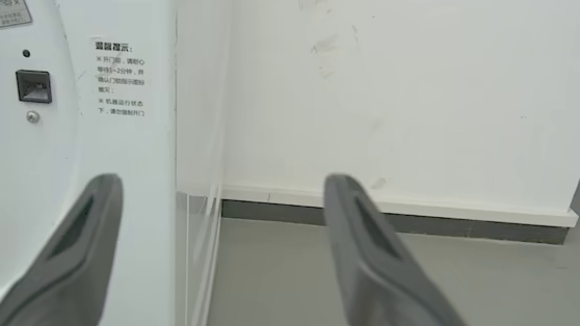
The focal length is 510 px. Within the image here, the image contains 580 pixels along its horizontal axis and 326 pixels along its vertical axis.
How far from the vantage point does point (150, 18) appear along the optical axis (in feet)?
0.952

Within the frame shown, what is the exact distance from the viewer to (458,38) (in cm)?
92.1

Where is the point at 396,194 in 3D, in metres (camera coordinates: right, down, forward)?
(0.206, 0.061, 1.056)

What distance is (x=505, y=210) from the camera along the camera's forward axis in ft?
3.501

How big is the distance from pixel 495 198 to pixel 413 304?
104.9 centimetres

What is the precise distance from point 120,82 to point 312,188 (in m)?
0.764

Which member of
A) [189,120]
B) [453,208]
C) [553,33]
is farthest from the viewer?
[453,208]

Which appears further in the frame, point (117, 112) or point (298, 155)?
point (298, 155)

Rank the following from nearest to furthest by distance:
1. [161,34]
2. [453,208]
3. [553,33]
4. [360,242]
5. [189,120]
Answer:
[360,242] → [161,34] → [189,120] → [553,33] → [453,208]

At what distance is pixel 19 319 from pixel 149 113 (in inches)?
10.08

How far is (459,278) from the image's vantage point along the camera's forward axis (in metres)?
0.984

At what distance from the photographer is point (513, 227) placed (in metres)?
1.088

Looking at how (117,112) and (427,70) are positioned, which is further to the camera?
(427,70)

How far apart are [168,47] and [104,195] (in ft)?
0.710

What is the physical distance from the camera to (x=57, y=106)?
33.3 cm

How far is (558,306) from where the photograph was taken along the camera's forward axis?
942mm

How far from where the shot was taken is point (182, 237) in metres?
0.389

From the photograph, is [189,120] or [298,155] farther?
[298,155]

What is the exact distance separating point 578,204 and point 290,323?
0.790 meters

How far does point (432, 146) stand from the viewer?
1.009 meters

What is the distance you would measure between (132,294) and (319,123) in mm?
652

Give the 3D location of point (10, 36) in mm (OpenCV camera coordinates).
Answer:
(-181, -83, 312)

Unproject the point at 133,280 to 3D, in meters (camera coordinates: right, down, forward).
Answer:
(-0.119, 0.090, 0.380)
